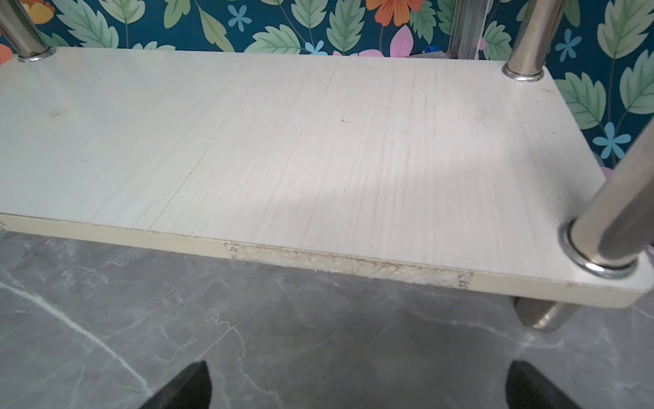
camera-to-spot at pixel (157, 13) distance: 37.4 centimeters.
camera-to-spot at pixel (316, 72) distance: 25.4 centimeters.
camera-to-spot at pixel (126, 136) distance: 21.6 centimeters.
camera-to-spot at pixel (571, 297) distance: 12.1 centimeters.
camera-to-spot at pixel (347, 244) distance: 13.9 centimeters.
camera-to-spot at pixel (202, 231) distance: 15.4 centimeters.
the spot at pixel (465, 382) observed depth: 15.3 centimeters.
Euclidean distance the spot at pixel (465, 382) to the spot at pixel (571, 297): 6.7 centimeters.
